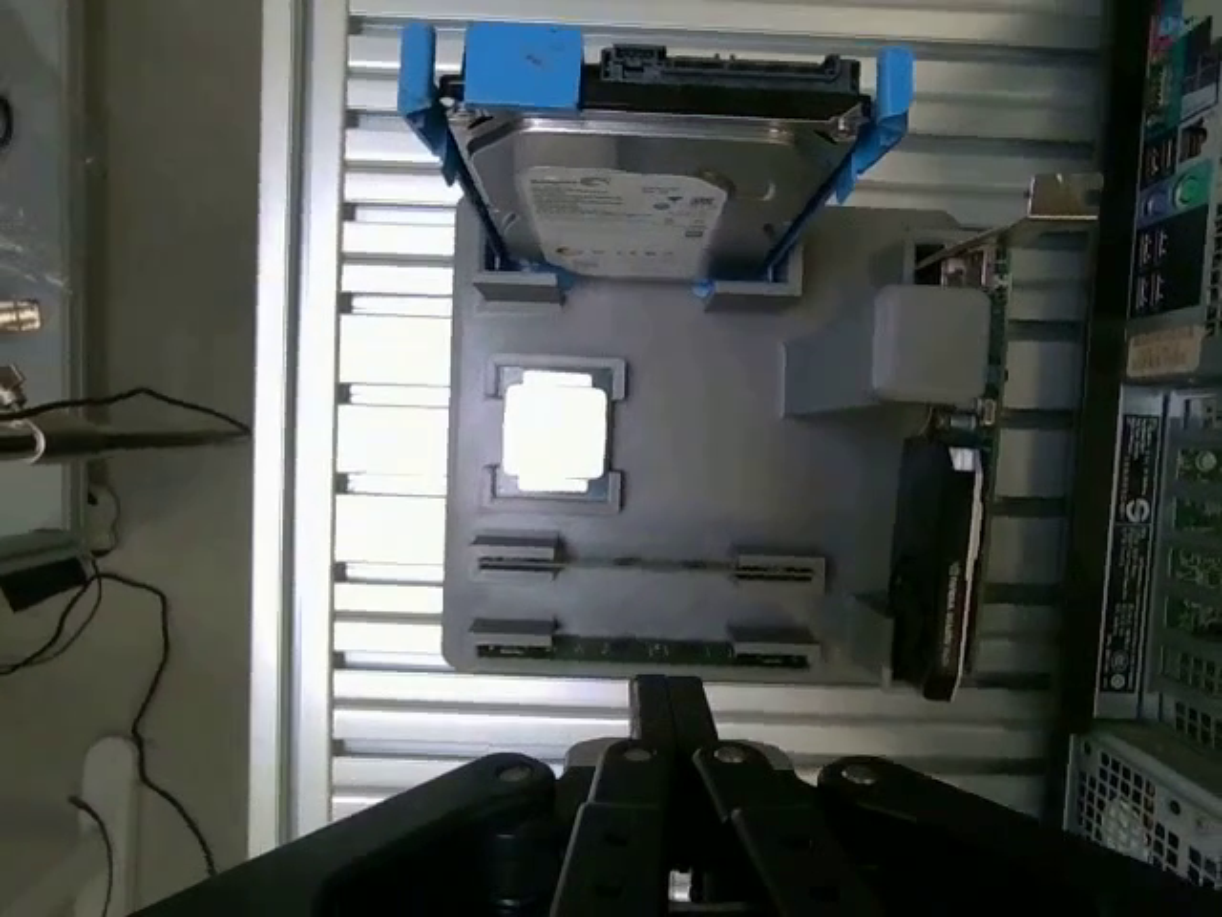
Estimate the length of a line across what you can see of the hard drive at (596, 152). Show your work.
Real size ≈ 11.2 cm
Opposite edges: (425, 141), (861, 171)
Size in pixels = √((861 - 425)² + (171 - 141)²) = 437 px
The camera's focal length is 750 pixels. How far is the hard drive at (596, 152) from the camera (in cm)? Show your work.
Depth = focal length × real size / size in pixels = 750 × 11.2 / 437 = 19.2 cm
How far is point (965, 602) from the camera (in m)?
0.255
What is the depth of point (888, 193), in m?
0.330
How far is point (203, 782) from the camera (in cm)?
122.1
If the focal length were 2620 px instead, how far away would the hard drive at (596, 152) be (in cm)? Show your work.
Depth = focal length × real size / size in pixels = 2620 × 11.2 / 437 = 67.1 cm
